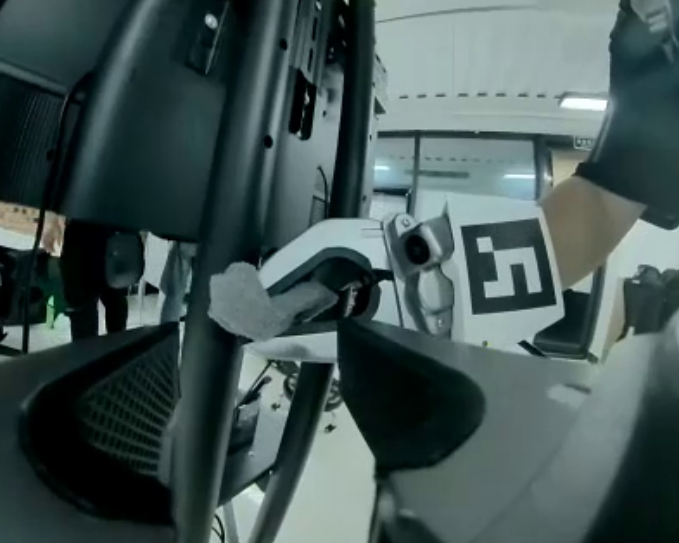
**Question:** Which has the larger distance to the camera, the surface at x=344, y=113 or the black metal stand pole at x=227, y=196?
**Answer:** surface at x=344, y=113

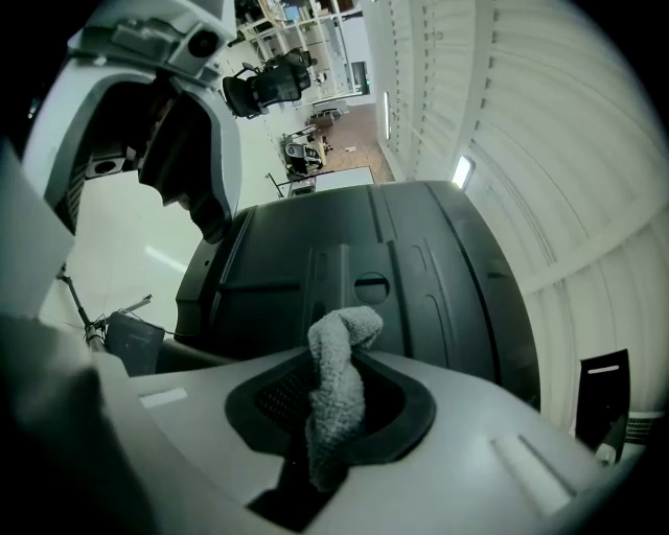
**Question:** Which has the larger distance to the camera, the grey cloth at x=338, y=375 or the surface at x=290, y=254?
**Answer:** surface at x=290, y=254

